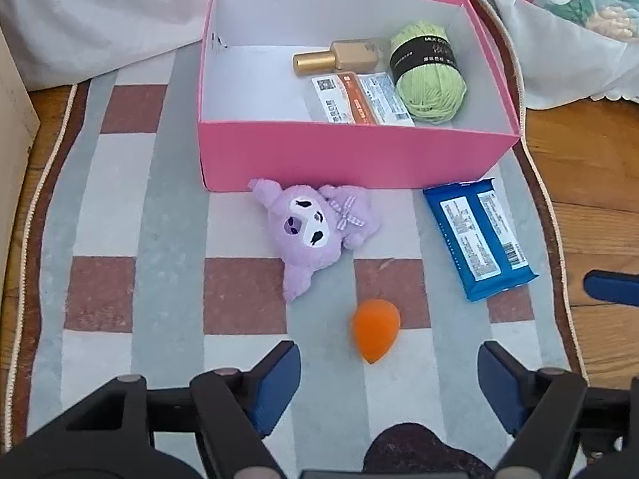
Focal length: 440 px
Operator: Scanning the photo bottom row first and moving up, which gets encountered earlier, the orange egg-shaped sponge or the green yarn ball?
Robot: The orange egg-shaped sponge
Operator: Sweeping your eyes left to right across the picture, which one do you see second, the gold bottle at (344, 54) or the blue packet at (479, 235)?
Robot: The blue packet
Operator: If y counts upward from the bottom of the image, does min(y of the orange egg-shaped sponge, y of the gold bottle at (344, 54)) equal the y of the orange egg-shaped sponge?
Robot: Yes
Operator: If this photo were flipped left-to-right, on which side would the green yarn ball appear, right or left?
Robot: Left
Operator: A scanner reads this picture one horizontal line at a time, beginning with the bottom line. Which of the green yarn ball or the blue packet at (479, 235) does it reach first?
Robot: The blue packet
